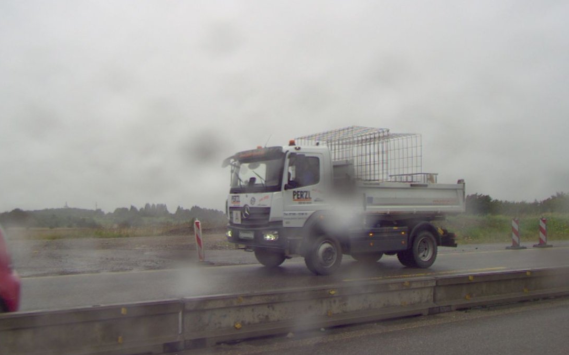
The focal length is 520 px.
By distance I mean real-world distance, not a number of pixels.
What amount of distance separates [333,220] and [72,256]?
24.7 feet

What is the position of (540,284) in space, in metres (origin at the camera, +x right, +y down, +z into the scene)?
(3.23, 1.31, 6.91)

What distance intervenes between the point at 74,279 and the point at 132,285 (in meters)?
0.66

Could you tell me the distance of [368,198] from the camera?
12871 millimetres

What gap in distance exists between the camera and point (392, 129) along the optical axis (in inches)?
537

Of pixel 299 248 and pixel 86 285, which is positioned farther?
pixel 299 248

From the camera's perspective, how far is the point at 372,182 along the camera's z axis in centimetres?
1295

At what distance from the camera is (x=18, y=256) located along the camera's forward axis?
16.5ft

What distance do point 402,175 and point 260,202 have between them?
12.5 feet

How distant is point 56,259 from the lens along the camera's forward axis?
5252 millimetres

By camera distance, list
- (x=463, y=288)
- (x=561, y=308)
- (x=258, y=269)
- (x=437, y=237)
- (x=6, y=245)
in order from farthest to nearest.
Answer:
(x=437, y=237) > (x=258, y=269) > (x=463, y=288) > (x=561, y=308) > (x=6, y=245)

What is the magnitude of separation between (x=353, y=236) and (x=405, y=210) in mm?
2389

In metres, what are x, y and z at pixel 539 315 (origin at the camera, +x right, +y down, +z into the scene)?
(3.19, 1.68, 6.82)

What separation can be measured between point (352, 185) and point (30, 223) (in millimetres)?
8430

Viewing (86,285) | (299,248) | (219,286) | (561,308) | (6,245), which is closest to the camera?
(6,245)

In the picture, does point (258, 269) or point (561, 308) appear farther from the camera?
point (258, 269)

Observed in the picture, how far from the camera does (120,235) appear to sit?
5.79 meters

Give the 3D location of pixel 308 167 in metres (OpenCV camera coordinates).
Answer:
(0.62, -0.24, 13.89)

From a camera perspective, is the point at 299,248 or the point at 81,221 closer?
the point at 81,221

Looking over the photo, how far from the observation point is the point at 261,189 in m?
12.6

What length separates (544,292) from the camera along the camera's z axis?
6866 mm

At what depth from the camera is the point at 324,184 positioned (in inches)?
479

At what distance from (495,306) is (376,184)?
5.94 m
